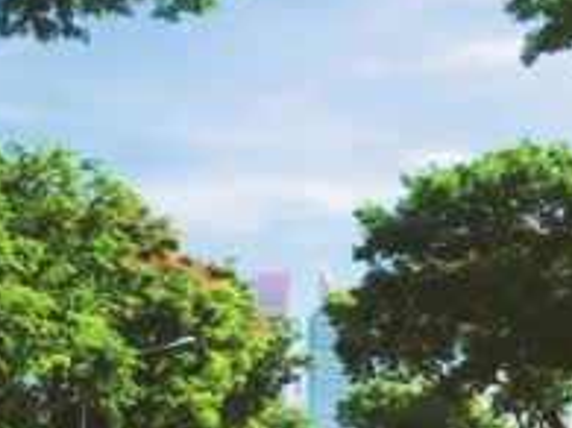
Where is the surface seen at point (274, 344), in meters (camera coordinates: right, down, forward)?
(-0.43, 4.79, 61.05)

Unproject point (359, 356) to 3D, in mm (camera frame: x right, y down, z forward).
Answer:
(1988, 3860, 45175)

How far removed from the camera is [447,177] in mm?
42919

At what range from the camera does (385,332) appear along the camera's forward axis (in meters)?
44.2

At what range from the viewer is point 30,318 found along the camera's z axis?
34056 millimetres

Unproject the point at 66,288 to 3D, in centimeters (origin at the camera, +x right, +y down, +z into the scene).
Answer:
(-502, 171, 3807)

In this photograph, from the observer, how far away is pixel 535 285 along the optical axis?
41.2 metres

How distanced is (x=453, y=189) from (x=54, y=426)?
16104 millimetres

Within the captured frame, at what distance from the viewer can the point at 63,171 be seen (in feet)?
129

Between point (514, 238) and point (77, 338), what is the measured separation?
11.7m

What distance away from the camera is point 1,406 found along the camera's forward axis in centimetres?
4220

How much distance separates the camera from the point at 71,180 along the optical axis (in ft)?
130

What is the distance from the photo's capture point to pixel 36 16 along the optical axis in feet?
78.4

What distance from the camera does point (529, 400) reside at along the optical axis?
46.1m

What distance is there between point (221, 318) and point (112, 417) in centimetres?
461
